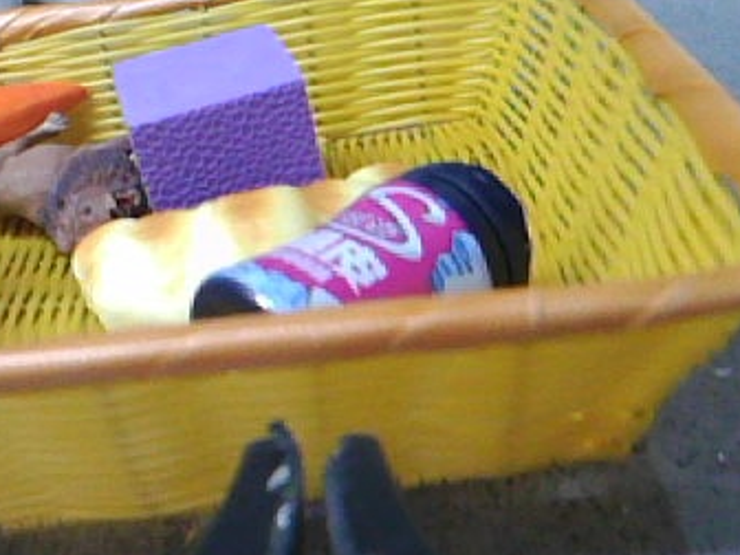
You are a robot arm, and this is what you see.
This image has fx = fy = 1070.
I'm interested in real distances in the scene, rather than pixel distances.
* **point column 164, row 382 distance from point column 245, row 16:** 0.265m.
* **farthest of point column 639, row 518 and point column 34, row 423:** Point column 639, row 518.
* **estimated depth of point column 164, row 382:** 0.205m.
* **point column 245, row 16 observed depth:** 0.437m.
* **nearer of point column 208, row 371 and point column 194, row 5:** Point column 208, row 371.
* **depth of point column 644, row 481:** 0.261m.
